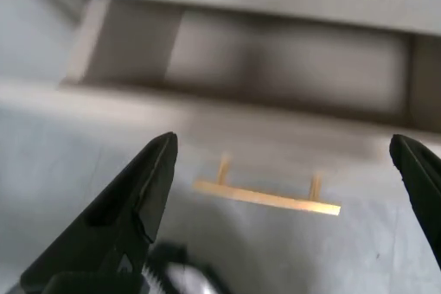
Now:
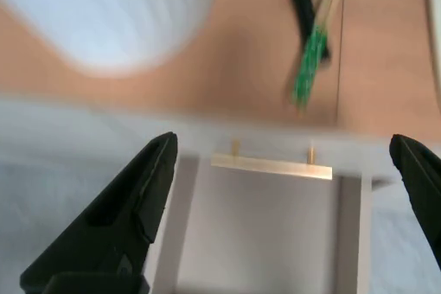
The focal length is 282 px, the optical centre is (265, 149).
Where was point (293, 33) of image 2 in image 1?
out of view
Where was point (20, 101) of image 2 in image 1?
out of view
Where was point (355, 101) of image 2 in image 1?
out of view
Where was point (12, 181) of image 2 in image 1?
out of view
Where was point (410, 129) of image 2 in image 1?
out of view
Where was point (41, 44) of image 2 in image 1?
out of view
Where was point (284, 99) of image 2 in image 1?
out of view
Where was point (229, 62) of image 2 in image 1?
out of view
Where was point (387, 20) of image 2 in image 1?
out of view
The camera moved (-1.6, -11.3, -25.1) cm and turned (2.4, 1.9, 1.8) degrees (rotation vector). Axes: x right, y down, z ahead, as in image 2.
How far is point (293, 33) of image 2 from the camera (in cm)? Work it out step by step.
In image 1: out of view, so can't triangulate
Estimated depth ≈ 26.5 cm
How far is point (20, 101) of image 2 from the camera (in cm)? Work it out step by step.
In image 1: out of view, so can't triangulate
Estimated depth ≈ 24.9 cm
